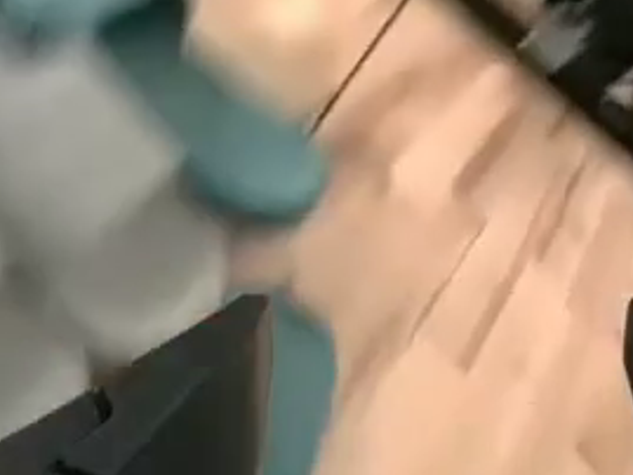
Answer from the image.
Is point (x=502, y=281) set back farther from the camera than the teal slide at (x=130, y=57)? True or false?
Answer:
True.
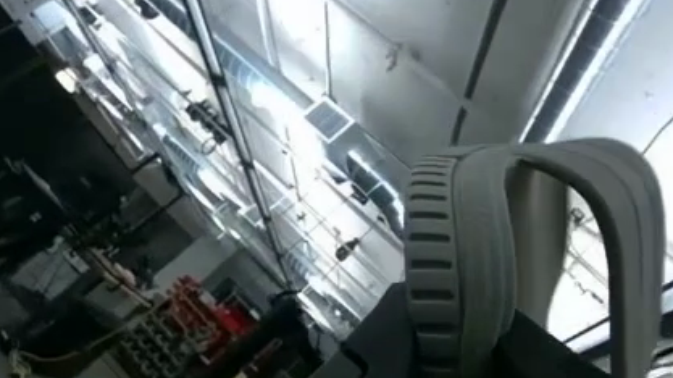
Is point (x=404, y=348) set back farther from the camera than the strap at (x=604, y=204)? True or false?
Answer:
False.
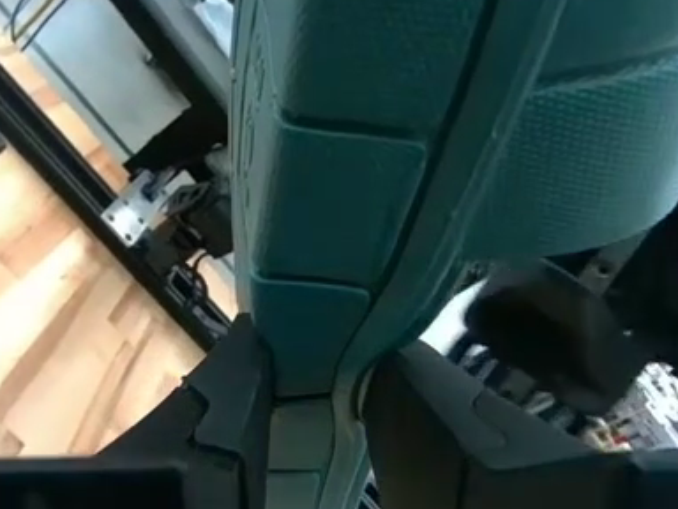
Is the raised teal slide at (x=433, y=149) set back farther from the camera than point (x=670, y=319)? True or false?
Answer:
False.
